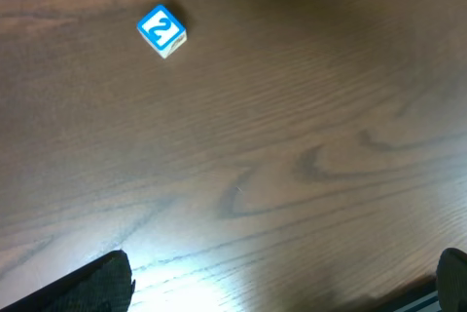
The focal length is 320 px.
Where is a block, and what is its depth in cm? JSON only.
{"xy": [161, 29], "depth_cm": 27.0}
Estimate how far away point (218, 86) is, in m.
0.315
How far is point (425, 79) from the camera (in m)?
0.368
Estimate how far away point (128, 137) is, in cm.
29.9
